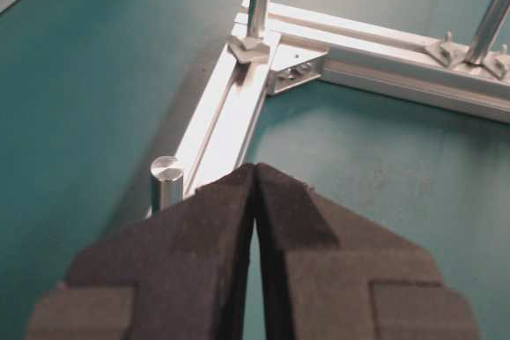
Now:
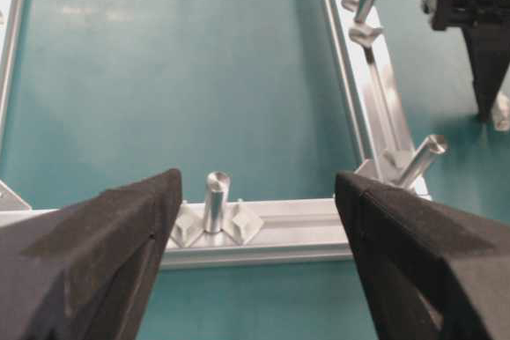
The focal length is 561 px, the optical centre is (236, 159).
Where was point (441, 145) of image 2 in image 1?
out of view
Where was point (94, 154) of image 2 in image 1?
out of view
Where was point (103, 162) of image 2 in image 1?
out of view
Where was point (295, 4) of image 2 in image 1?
out of view
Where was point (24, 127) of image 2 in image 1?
out of view
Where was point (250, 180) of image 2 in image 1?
out of view
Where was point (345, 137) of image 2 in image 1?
out of view
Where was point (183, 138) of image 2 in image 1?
out of view
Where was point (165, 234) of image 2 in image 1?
on the gripper
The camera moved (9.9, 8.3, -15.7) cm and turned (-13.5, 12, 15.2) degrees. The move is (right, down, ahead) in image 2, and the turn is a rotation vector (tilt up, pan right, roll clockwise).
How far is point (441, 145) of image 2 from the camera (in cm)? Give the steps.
In image 1: out of view, so can't triangulate
Depth ≈ 30.8 cm
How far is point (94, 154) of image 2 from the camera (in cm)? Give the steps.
In image 1: out of view, so can't triangulate
Depth ≈ 37.9 cm
